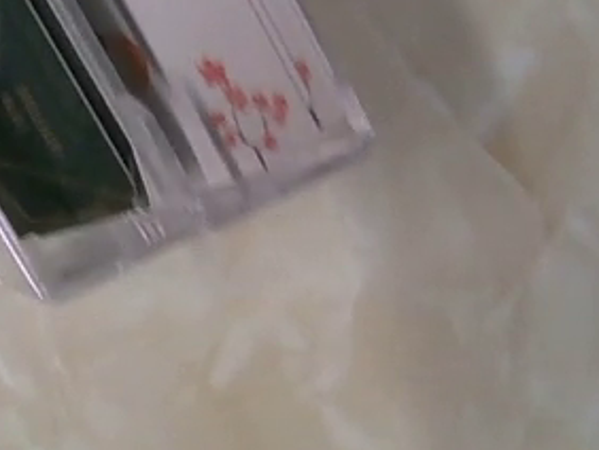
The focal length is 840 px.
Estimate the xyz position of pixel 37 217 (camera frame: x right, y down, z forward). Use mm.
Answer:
(-50, -1, 157)

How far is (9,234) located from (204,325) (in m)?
0.064

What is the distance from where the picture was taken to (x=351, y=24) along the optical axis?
0.202 meters

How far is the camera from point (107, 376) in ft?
0.681

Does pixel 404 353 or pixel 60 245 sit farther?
pixel 404 353

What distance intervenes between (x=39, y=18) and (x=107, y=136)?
0.91 inches

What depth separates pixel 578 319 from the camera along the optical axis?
229mm

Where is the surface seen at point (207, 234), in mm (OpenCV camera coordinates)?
(-23, 2, 205)

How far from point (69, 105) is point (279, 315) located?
89 mm

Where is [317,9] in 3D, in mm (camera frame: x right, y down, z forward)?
(4, -52, 199)

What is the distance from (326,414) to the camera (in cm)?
22.0

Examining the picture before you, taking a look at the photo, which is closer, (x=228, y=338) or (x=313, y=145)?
(x=313, y=145)

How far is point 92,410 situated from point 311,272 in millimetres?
65

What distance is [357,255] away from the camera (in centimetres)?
21.3

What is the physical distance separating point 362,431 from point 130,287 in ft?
0.237

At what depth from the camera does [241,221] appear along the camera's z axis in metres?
0.206

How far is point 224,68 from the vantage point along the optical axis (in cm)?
14.5

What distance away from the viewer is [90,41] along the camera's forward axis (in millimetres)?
144

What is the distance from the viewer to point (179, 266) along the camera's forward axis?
20.5cm

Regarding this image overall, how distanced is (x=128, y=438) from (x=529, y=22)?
0.477ft
